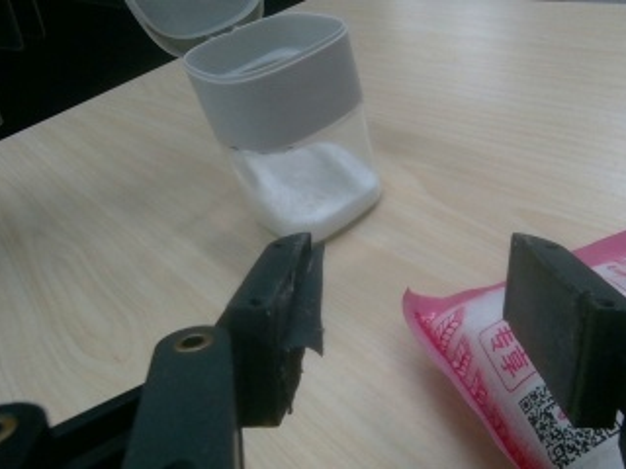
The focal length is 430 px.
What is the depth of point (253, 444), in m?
0.172
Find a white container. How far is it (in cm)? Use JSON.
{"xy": [272, 73], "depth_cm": 18.2}
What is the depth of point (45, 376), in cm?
21.8
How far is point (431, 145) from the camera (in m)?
0.306
